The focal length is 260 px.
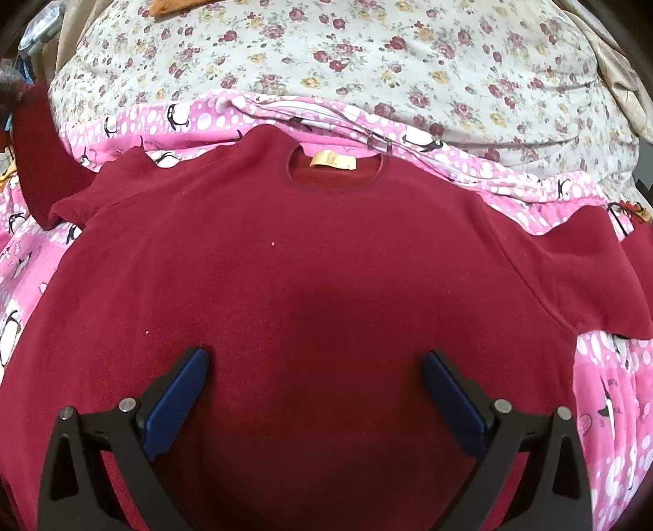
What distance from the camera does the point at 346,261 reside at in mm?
142

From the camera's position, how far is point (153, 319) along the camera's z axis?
0.102 meters

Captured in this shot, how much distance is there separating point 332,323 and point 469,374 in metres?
0.070

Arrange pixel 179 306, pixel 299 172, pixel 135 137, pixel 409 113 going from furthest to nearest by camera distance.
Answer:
pixel 135 137 → pixel 409 113 → pixel 299 172 → pixel 179 306

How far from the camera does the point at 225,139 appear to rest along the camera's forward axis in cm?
27.9

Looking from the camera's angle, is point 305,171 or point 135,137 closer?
point 305,171

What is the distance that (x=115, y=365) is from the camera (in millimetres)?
83

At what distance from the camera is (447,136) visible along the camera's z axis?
25.9 centimetres

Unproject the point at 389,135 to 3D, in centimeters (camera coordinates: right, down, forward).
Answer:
(7.2, -14.8, 25.8)

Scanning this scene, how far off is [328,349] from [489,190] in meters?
0.293

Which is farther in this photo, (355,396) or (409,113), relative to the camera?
(409,113)

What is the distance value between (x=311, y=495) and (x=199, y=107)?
0.376 meters

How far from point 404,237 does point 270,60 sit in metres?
0.317

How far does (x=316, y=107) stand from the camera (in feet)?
0.806

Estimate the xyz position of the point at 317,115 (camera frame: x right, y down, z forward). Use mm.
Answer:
(-9, -168, 251)

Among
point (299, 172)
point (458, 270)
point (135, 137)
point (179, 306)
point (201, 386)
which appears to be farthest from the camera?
point (135, 137)

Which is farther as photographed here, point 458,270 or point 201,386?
point 458,270

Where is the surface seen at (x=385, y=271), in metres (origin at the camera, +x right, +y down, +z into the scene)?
(0.033, 0.003, 0.139)

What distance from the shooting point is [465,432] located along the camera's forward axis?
0.062 metres

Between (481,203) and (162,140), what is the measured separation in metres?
0.405

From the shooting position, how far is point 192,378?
0.080 meters

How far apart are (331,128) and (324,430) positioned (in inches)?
11.17

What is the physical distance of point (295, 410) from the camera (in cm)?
8.5
